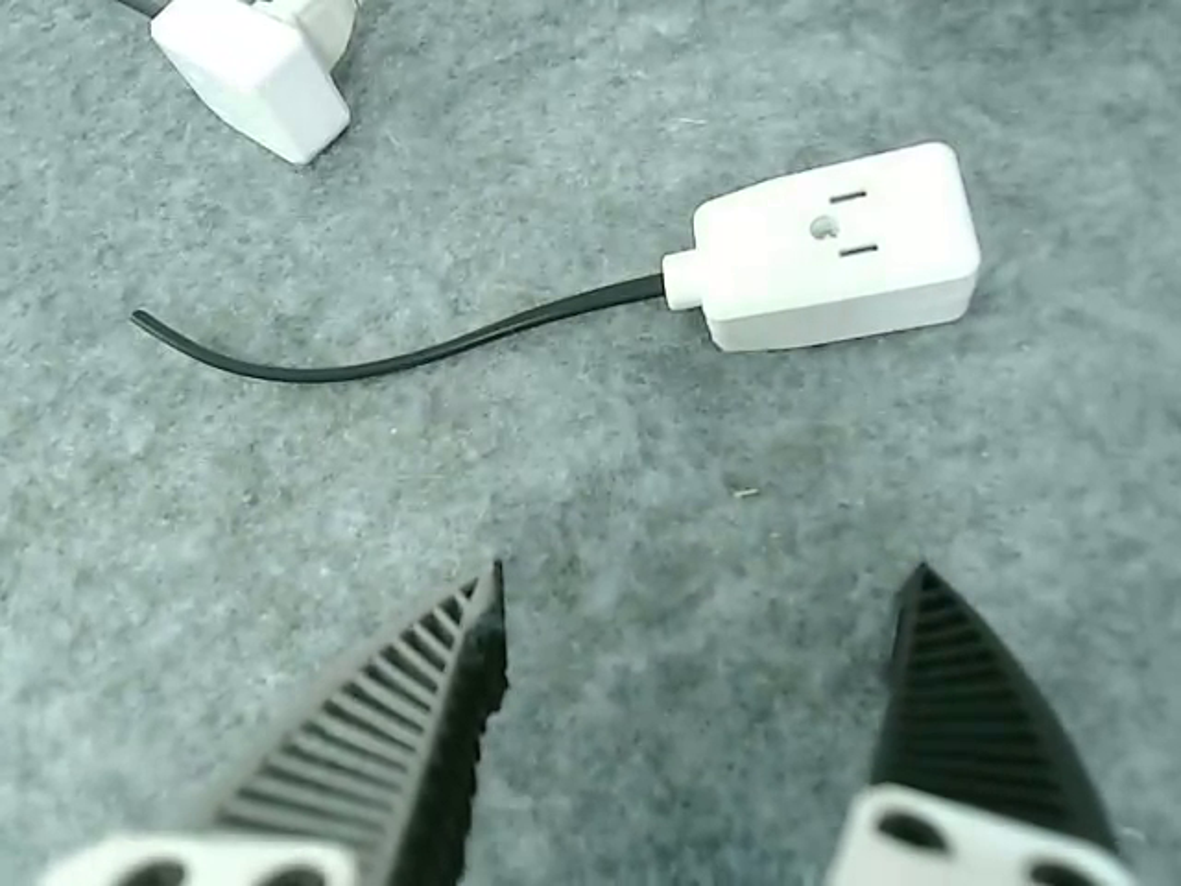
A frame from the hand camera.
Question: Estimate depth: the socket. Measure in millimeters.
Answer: 154 mm

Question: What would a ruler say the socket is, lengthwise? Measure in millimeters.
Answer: 57 mm

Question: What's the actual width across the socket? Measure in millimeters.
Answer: 33 mm

